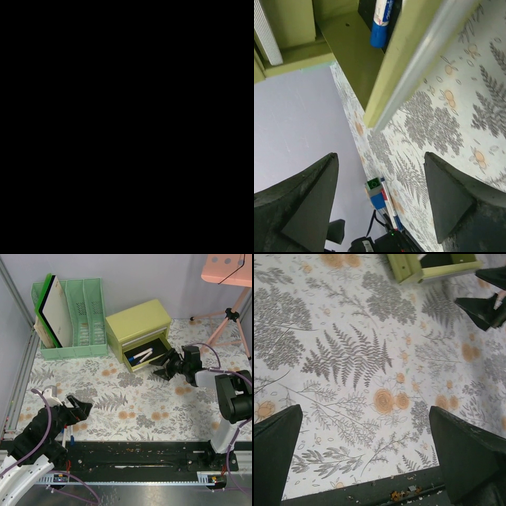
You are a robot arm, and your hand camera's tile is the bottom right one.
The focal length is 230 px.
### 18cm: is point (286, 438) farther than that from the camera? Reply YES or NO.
NO

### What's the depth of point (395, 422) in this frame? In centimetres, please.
36.5cm

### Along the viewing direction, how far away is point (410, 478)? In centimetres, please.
38.6cm

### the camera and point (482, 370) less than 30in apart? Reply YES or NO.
YES

